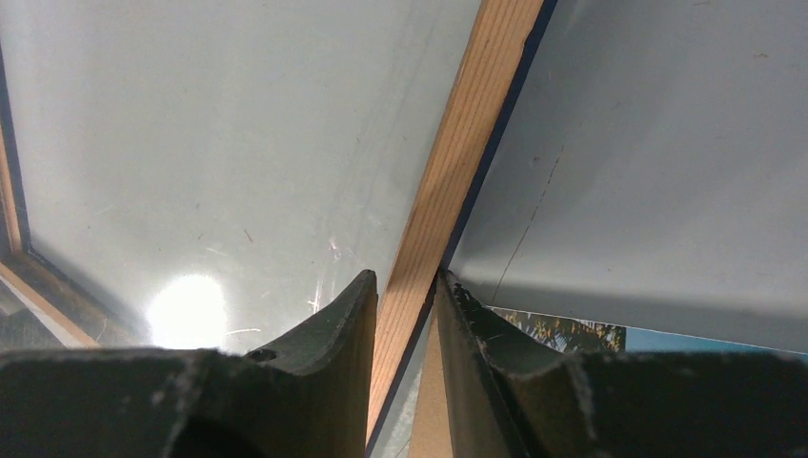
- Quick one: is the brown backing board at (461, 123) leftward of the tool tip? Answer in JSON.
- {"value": false}
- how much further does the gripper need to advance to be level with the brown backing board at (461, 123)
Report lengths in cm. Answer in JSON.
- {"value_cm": 2.0}
